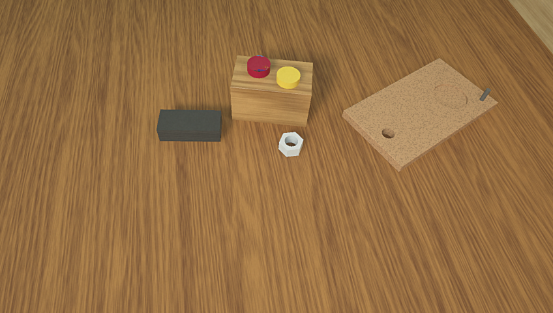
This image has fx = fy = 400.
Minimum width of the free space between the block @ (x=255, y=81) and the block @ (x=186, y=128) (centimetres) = 1.3
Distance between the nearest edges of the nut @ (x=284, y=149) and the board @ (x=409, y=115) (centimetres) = 7.3
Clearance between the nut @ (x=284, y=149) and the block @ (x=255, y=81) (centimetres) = 2.1
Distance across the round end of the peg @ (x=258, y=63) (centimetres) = 2.7
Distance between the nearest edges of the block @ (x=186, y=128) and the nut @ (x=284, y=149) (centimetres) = 7.1
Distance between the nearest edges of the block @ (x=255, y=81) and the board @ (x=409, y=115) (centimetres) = 4.6
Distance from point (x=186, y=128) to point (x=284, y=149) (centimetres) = 11.8
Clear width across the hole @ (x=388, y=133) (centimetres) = 1.6
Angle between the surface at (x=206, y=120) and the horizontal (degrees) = 0
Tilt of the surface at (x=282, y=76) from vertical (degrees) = 89
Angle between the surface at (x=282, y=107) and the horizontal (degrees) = 90
